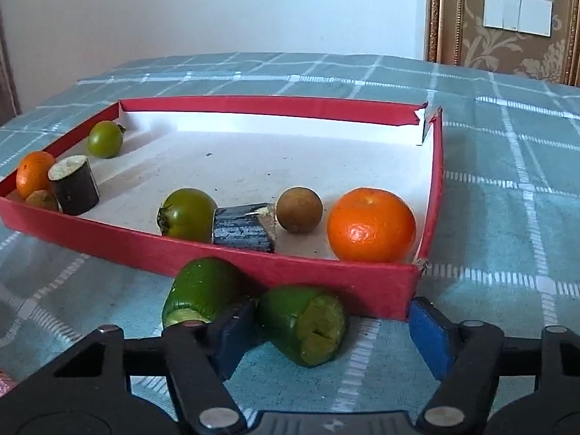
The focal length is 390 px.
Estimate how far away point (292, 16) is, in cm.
80.3
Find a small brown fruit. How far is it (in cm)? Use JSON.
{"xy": [299, 210], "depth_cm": 21.0}
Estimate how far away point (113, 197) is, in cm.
25.3
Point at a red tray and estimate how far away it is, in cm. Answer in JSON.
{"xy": [285, 269], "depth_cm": 15.8}
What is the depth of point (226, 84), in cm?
48.2
